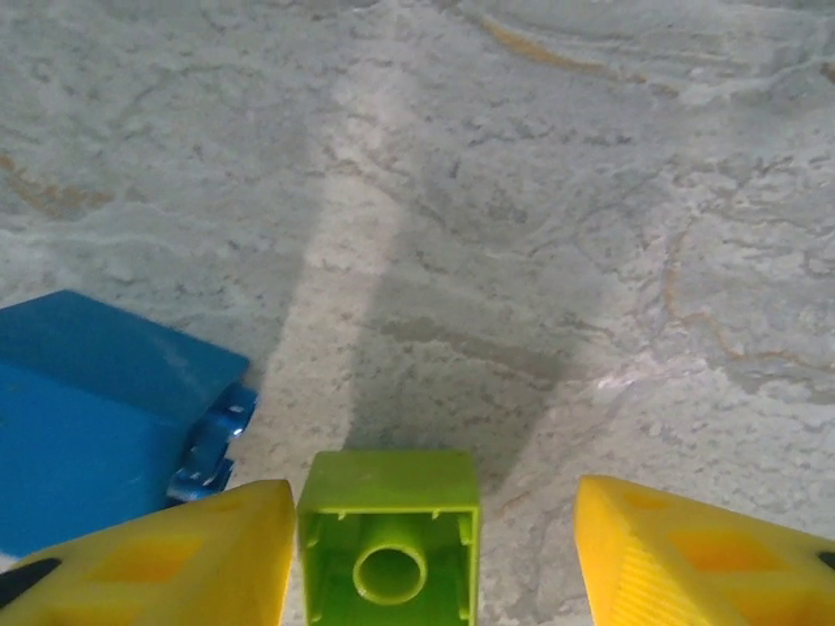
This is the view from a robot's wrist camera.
Suppose a hand presses on the camera-view right side of the blue lego at x=91, y=417 and shoves it sideways; will the blue lego at x=91, y=417 go toward the gripper or away from the gripper?
=> away from the gripper
Going by the picture, should the blue lego at x=91, y=417 be shifted left or right to make it more off-centre?
=> left
If you cropped rows off the top of the photo one at a time, which of the yellow-green lego at x=389, y=523 or the blue lego at x=91, y=417 would disappear first?
=> the blue lego
